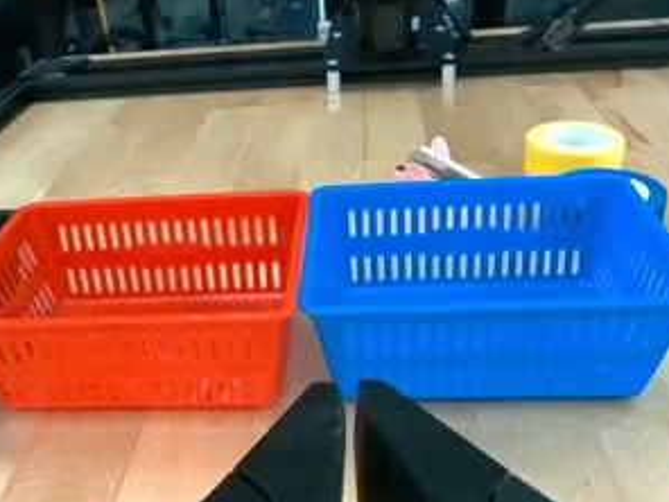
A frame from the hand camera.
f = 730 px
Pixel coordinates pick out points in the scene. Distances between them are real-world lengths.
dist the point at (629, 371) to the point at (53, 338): 233 mm
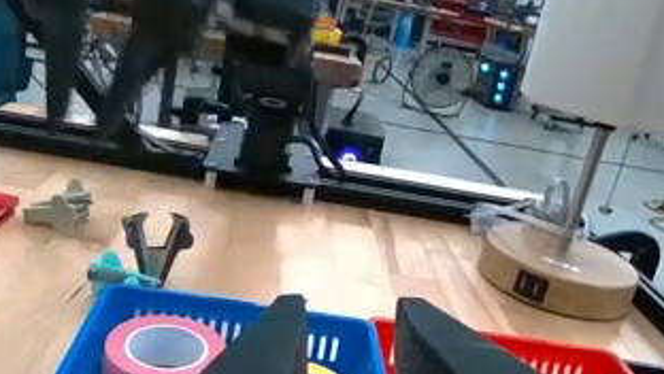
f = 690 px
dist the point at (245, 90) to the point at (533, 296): 348 mm
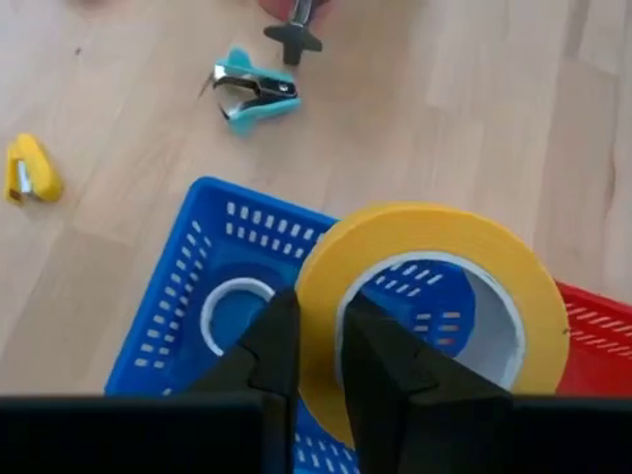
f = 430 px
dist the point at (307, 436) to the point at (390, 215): 158 mm
